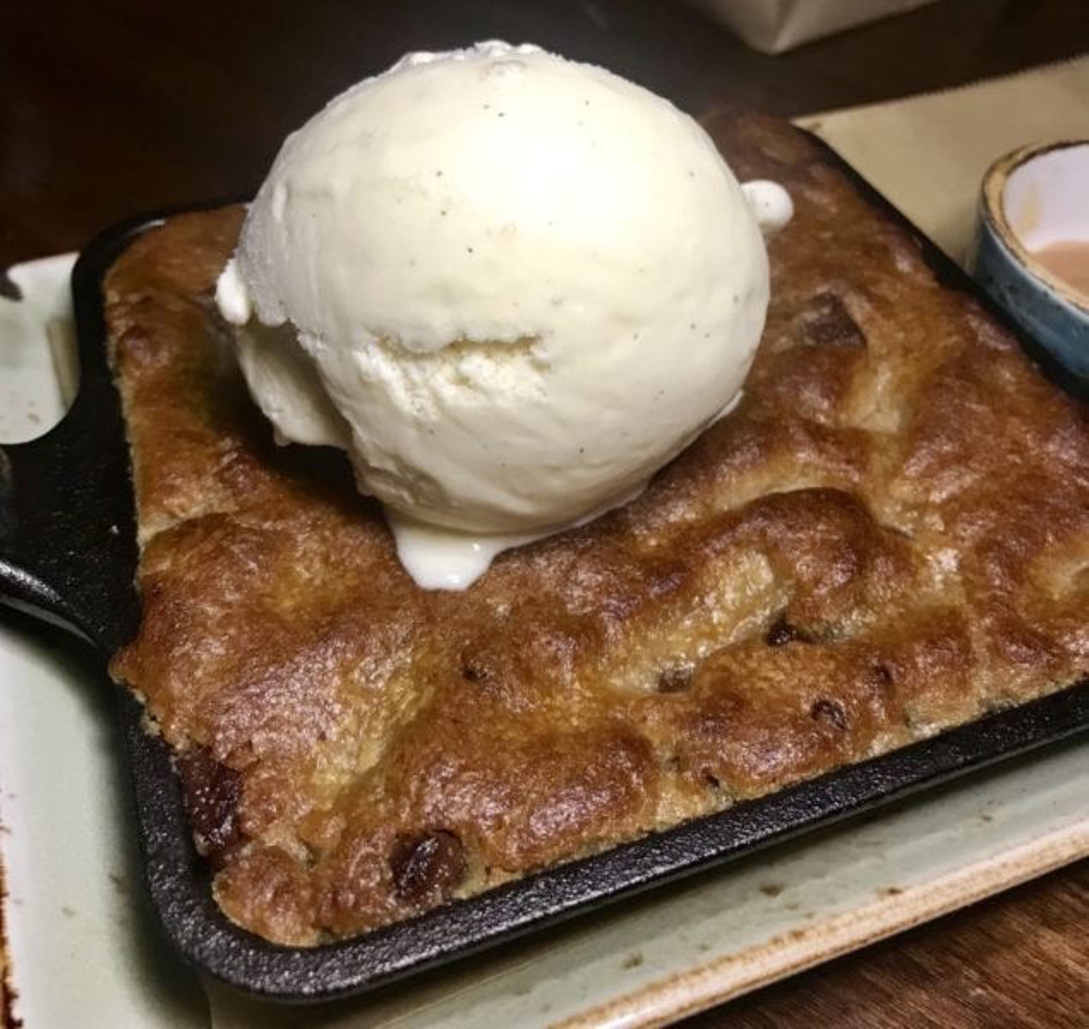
**Question:** For the log: distance between the chocolate chip at column 210, row 800 and the scoop of vanilla ice cream at column 496, row 285 (centimetres)?
**Answer:** 6.9 centimeters

**Question:** Camera distance of pixel column 697, row 215 (centimetres)?
**Answer:** 23.3 centimeters

**Question:** how far between pixel column 1069, row 307 and pixel column 328, row 599
[centimetres]
**Answer:** 12.9 centimeters

**Question:** Please determine how far apart pixel column 697, row 215 and pixel column 573, row 177 are. [centimetres]
**Answer:** 1.8 centimeters

**Question:** Give the depth of the chocolate chip at column 210, row 800 relative to the camera. [centimetres]
**Answer:** 22.1 centimeters

**Question:** I'd like to know which is nearer the camera: pixel column 573, row 177 or pixel column 1069, row 307.
**Answer:** pixel column 573, row 177

